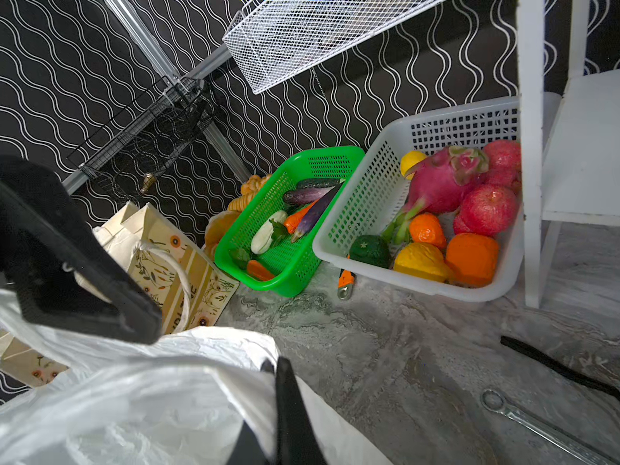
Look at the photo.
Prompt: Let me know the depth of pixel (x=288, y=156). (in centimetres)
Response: I'd estimate 80.0cm.

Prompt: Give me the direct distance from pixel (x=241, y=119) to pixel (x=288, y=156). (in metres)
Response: I'd say 0.176m.

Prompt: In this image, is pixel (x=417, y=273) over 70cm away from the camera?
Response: nope

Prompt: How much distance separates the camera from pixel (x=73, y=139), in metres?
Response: Pixel (x=73, y=139) sits about 0.550m away.

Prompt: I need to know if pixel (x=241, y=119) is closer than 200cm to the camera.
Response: yep

